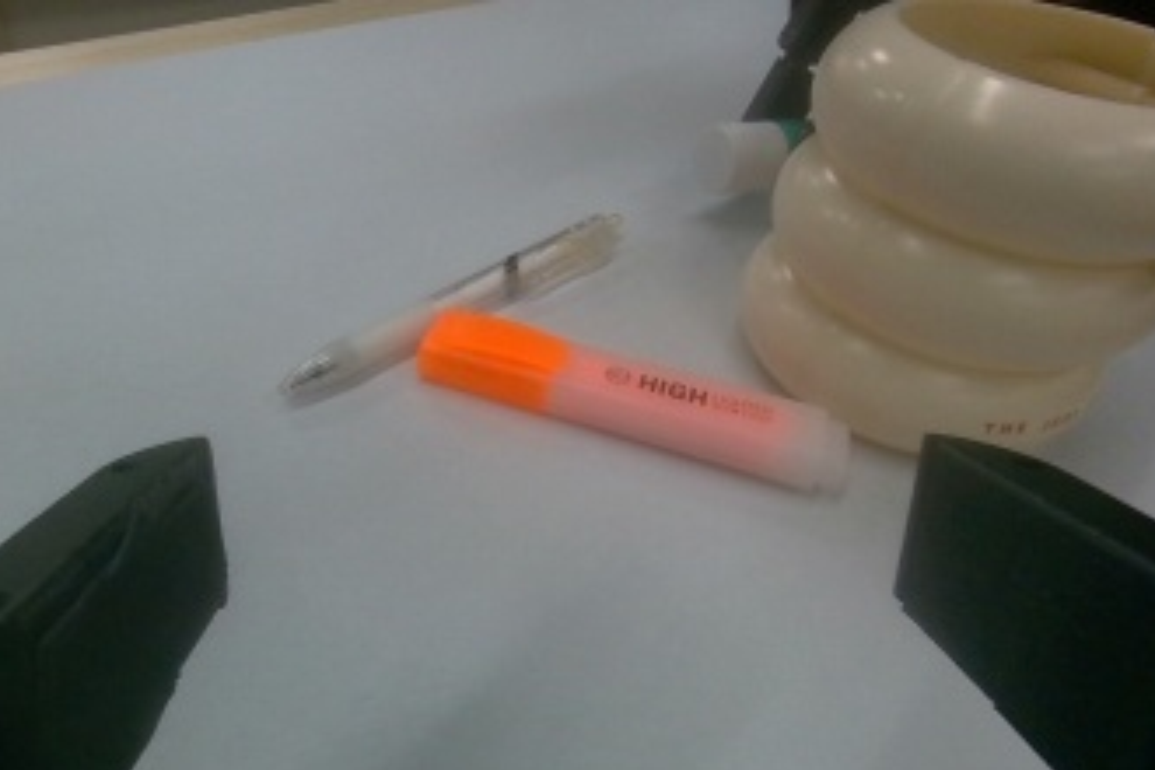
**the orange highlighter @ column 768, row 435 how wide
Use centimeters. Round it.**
Around 2 cm, I'd say.

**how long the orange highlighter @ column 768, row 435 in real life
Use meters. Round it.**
Maybe 0.12 m.

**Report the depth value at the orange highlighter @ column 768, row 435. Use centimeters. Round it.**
20 cm from the camera.

